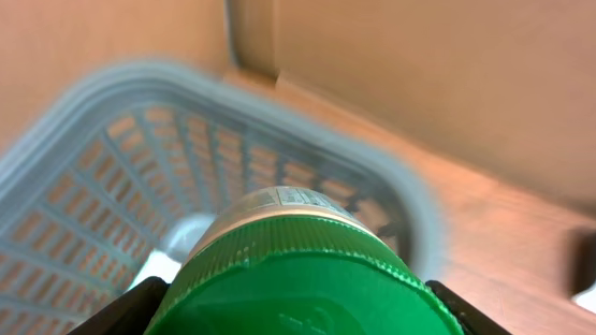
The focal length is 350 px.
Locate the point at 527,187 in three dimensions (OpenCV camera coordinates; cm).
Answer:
(37.8, 3.3, 57.4)

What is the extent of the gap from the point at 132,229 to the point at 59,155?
14.7cm

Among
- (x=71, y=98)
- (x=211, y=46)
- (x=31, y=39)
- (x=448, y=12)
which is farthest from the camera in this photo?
(x=211, y=46)

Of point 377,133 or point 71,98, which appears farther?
point 377,133

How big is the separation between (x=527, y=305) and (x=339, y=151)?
16.74 inches

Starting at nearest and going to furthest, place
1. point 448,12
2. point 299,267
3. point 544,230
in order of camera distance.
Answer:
point 299,267 < point 448,12 < point 544,230

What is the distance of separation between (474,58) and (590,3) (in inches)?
4.87

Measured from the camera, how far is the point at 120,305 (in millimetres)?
73

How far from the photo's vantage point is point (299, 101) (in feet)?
2.110

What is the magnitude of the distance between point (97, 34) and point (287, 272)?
447 millimetres

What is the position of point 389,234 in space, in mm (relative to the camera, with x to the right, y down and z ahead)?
(69, 51, 265)

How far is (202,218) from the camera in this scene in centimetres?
48.1

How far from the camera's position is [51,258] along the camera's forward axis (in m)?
0.298

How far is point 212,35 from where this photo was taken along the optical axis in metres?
0.629

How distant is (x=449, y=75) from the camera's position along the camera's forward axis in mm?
494

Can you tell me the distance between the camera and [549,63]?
0.414 m

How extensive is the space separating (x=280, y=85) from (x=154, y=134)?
36.2cm

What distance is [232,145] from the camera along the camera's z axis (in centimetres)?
31.7

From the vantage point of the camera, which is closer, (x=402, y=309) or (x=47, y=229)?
(x=402, y=309)

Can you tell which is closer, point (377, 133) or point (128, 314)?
point (128, 314)

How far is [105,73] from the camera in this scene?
0.281m

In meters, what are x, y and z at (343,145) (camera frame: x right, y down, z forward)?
(0.033, -0.016, 0.261)

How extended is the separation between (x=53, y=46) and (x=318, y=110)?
1.323 feet
